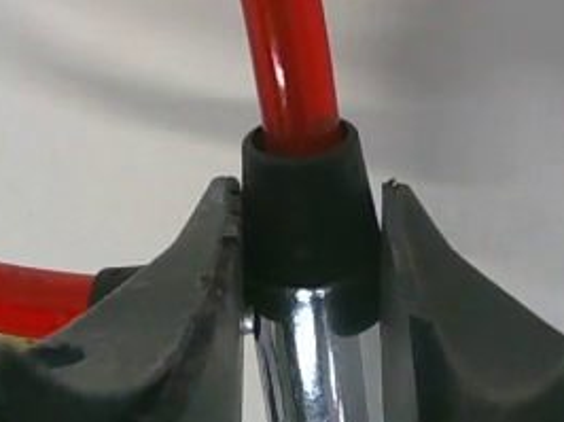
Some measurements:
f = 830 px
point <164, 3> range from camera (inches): 8.6
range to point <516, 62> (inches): 6.9
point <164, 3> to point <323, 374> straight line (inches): 4.6
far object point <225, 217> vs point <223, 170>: point <223, 170>
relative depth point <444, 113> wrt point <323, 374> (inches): 1.7
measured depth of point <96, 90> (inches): 9.6
